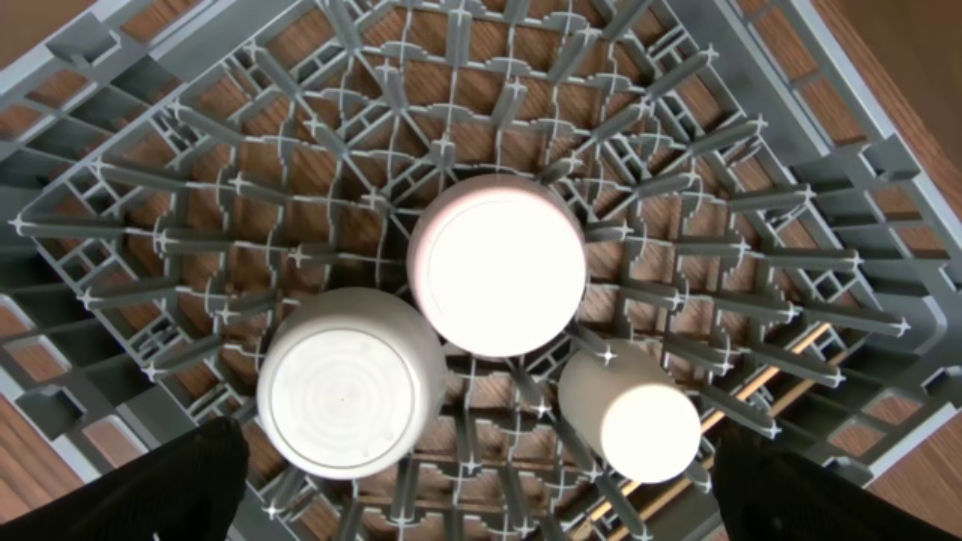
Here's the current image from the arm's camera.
Question: Would the white cup be cut away before the middle if you cropped the photo bit by bit from its left side?
(A) yes
(B) no
Answer: B

Question: Which way does the white cup travel if it's shoved outward, away from the photo's middle, left or right?
(A) right
(B) left
Answer: A

